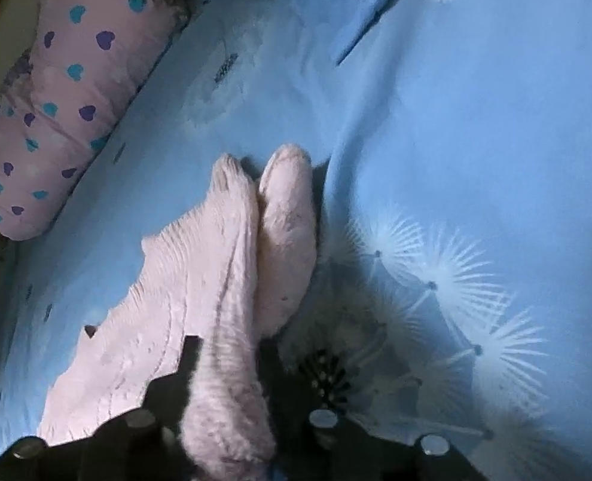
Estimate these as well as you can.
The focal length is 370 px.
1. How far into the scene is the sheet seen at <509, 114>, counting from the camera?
Its depth is about 142 mm.
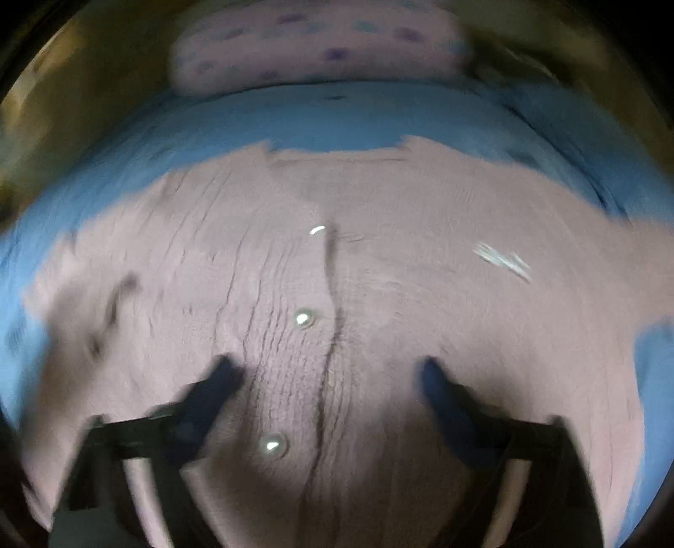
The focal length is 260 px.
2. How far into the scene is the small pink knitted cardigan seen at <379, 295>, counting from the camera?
Its depth is about 138 mm.
